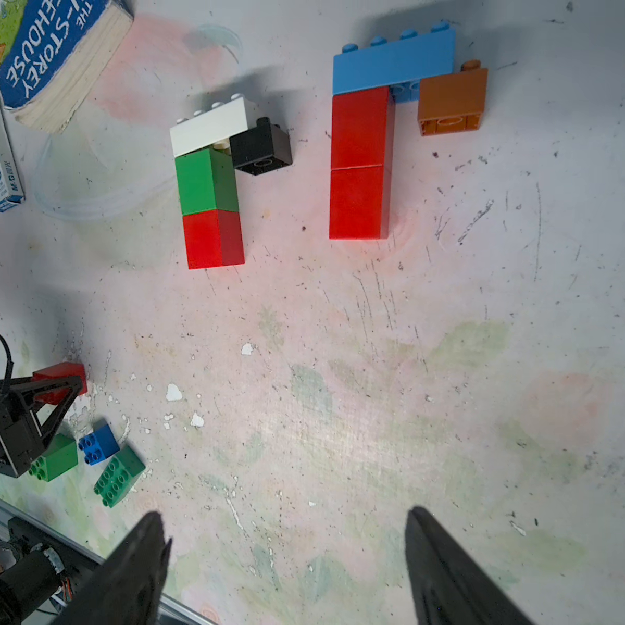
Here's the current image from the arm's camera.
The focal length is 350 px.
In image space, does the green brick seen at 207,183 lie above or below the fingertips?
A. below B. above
B

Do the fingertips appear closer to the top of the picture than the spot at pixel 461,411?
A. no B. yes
A

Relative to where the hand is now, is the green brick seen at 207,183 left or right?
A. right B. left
B

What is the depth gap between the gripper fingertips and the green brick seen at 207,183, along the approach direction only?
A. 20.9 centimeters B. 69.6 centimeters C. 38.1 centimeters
A

